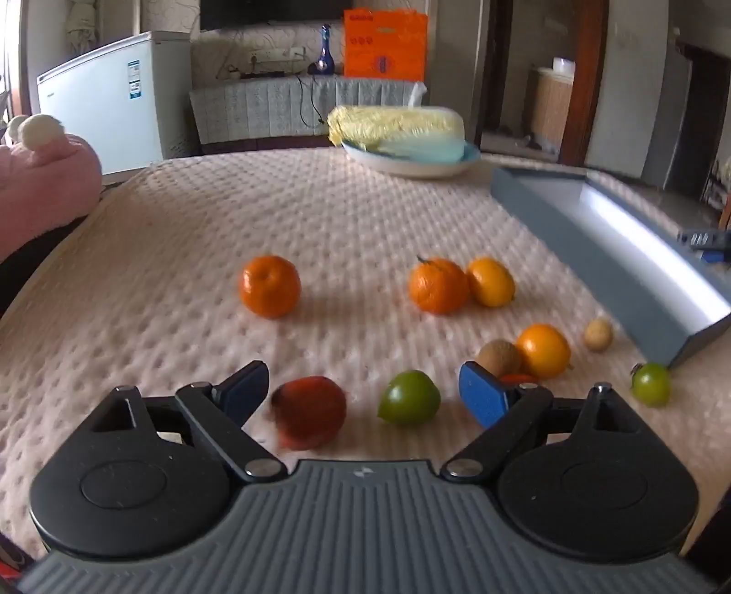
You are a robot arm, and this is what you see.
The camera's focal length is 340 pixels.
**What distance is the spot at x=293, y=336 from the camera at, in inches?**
8 in

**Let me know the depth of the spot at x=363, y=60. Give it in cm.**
143 cm

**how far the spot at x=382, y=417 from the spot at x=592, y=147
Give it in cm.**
294 cm

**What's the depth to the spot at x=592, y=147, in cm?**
213 cm

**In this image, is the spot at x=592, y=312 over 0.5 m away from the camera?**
Nope

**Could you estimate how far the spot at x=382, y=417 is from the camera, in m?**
0.16 m

